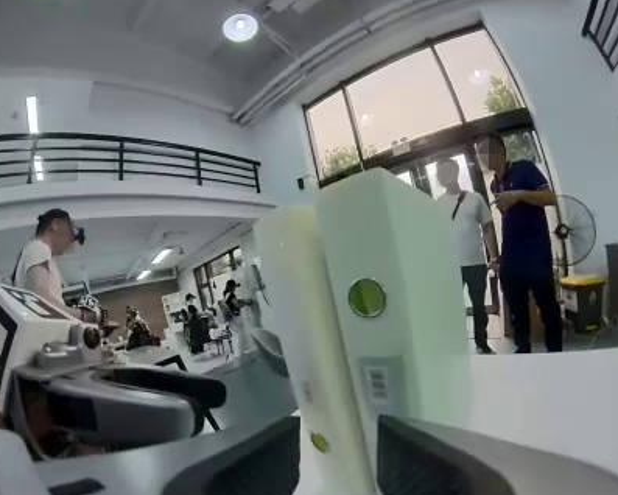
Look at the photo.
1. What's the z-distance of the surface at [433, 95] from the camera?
301 centimetres
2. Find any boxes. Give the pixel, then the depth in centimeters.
[377, 312], 15 centimetres
